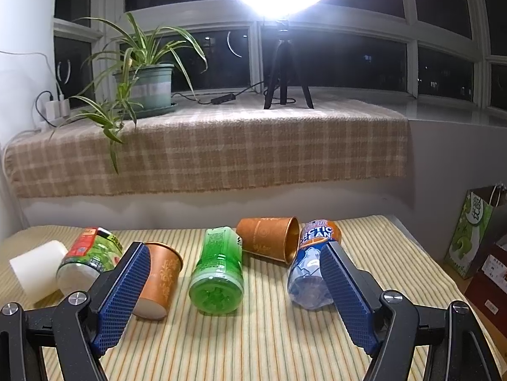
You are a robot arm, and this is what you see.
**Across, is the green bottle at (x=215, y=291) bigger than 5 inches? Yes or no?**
no

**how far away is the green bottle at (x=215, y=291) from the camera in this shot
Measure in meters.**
0.273 meters

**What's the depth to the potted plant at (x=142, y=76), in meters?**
0.518 meters

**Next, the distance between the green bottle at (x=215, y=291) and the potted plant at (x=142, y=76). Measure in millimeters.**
463 millimeters

